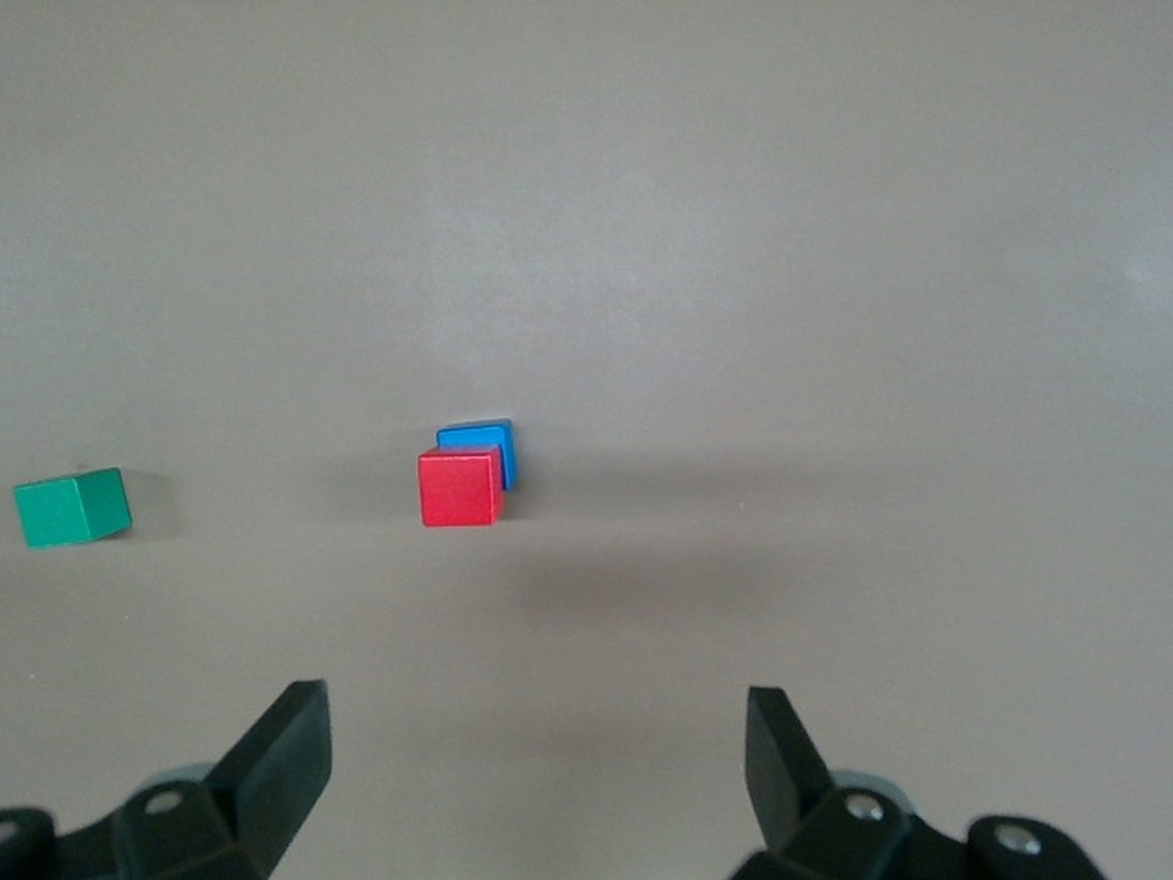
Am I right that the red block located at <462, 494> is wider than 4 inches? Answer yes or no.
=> no
